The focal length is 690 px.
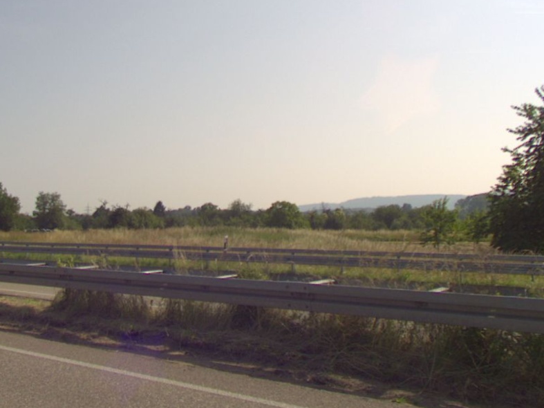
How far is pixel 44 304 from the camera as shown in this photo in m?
12.0

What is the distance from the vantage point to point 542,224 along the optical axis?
128 ft

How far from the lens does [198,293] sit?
8168 mm

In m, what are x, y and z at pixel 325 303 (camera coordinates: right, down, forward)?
(0.52, 1.00, 7.24)

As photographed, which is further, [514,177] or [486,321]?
[514,177]

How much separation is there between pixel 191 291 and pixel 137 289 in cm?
93

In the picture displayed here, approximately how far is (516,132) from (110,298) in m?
38.1

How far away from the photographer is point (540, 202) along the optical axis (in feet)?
127

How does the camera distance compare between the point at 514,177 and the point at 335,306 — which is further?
the point at 514,177

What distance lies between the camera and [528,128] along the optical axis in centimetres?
4097

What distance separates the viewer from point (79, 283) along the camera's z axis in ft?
30.8

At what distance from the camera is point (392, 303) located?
6911 millimetres

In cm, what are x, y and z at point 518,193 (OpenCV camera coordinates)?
(1372, -55, 4127)

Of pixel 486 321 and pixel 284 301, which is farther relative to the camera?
pixel 284 301

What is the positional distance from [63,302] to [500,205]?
32.7 m

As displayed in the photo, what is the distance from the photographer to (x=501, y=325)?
6262 mm

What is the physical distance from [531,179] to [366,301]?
125ft

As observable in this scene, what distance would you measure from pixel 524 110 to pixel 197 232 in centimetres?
2565

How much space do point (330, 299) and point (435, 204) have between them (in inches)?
1864

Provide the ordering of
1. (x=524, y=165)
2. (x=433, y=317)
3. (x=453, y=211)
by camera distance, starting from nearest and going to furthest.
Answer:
(x=433, y=317)
(x=524, y=165)
(x=453, y=211)

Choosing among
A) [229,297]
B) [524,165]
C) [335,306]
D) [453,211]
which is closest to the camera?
[335,306]

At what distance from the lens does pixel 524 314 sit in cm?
619

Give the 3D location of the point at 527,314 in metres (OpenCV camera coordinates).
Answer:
(2.11, 0.90, 6.13)
